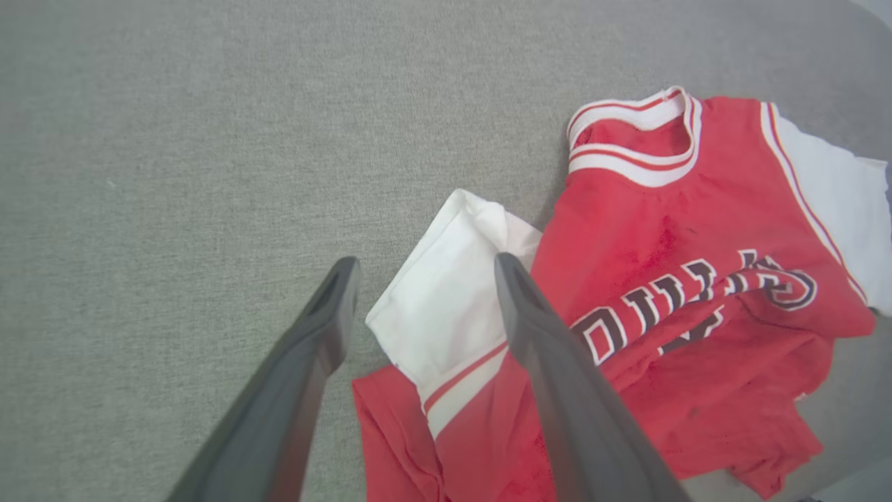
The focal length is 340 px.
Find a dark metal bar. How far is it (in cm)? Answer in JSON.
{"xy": [608, 466], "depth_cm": 5.4}
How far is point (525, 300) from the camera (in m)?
0.087
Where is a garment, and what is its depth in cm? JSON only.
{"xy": [713, 262], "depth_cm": 17.9}
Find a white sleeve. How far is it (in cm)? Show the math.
Location: (435, 314)
Edge pixels: (408, 377), (518, 218)
Size in the image = sqrt((518 - 408)^2 + (377 - 218)^2) = 193 px
True size ≈ 10.5 cm
Depth = focal length * true size / size in the image = 340 * 10.5 / 193 = 18.5 cm
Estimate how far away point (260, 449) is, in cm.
5.5
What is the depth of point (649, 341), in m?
0.173
